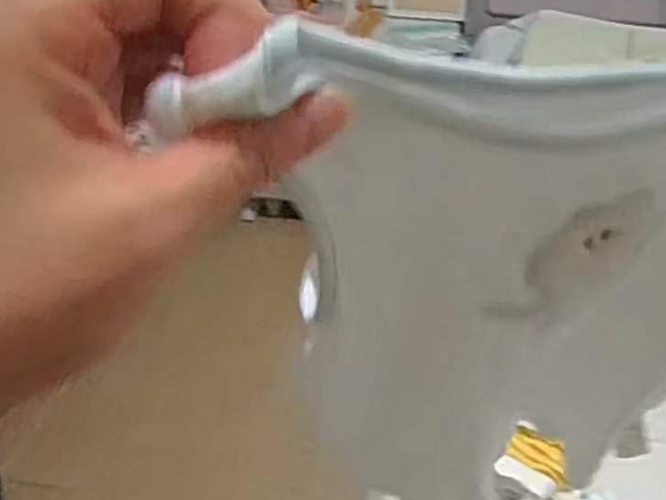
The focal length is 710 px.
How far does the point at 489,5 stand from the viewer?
162.9cm

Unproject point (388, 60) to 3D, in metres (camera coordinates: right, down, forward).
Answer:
(0.013, -0.045, 0.162)

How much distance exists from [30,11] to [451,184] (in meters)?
0.117

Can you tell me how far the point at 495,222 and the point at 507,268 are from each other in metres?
0.022

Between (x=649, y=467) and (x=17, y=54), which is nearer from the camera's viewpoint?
(x=17, y=54)

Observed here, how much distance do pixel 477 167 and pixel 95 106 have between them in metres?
0.104

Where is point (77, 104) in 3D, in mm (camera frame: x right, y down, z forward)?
(-49, -29, 142)

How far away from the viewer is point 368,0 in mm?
1734

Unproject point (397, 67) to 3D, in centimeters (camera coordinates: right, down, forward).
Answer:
(1.6, -4.3, 16.4)

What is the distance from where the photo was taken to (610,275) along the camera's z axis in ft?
0.854

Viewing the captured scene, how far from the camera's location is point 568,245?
0.232m

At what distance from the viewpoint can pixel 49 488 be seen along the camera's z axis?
1307mm

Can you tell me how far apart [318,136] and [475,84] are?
0.042 meters

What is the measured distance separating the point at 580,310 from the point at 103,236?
0.198 meters

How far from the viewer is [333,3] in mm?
1745

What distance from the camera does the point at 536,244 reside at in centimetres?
22.5

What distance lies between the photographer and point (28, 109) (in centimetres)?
13.6

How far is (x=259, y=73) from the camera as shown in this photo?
146 millimetres

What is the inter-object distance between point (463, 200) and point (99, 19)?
0.114 metres
